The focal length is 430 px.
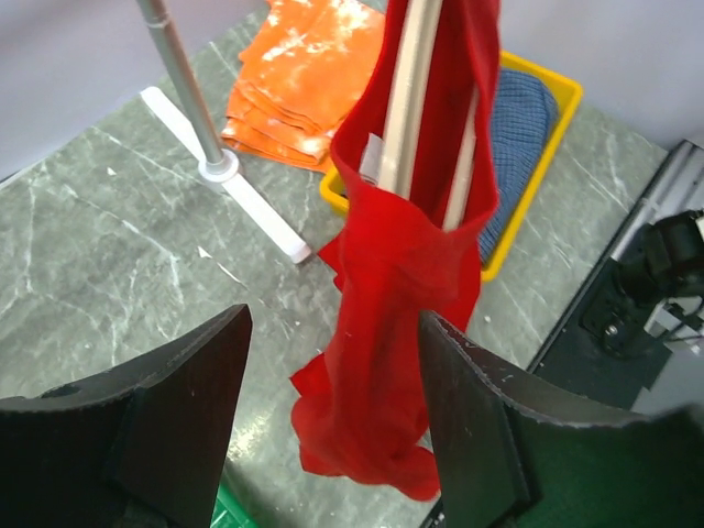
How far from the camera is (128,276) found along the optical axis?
56.0cm

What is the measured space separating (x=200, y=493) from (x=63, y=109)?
0.698 meters

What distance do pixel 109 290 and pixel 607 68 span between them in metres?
0.799

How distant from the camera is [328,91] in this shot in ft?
2.147

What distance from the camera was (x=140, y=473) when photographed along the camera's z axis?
75mm

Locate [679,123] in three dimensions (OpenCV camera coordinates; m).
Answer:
(0.519, -0.226, 0.671)

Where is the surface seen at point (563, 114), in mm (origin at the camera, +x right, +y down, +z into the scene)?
(315, -224, 631)

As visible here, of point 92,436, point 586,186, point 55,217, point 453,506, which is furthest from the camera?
point 586,186

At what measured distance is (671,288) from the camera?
1.560 feet

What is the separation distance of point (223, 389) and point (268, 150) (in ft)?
1.829

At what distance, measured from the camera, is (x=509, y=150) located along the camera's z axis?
587 mm

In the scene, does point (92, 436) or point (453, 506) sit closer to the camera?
point (92, 436)

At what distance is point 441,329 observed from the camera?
0.119 meters

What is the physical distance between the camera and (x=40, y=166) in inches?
24.33

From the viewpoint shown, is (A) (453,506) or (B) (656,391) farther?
(B) (656,391)

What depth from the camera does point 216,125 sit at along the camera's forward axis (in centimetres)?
65.9

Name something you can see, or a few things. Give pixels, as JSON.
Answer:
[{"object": "t-shirt", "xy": [403, 264]}]

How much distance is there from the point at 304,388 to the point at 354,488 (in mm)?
123
